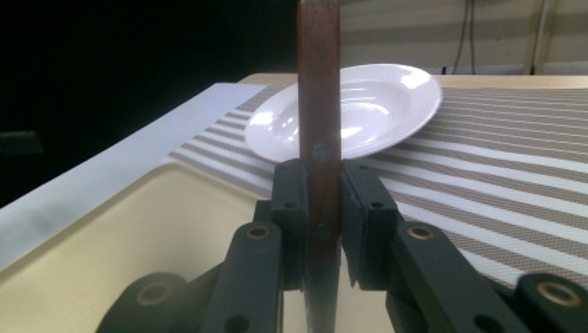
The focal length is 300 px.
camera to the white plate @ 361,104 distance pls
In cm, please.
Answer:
Roughly 36.9 cm.
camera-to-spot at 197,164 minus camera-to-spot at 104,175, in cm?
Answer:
Roughly -5.8 cm.
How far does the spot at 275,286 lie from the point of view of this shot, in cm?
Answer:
About 5.0 cm.
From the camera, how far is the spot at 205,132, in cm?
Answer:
That's 45.8 cm.
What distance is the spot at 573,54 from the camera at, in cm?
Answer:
It's 110.3 cm away.
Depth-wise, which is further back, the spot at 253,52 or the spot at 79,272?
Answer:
Farther: the spot at 253,52
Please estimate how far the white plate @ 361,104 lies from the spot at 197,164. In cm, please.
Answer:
It's about 21.8 cm.
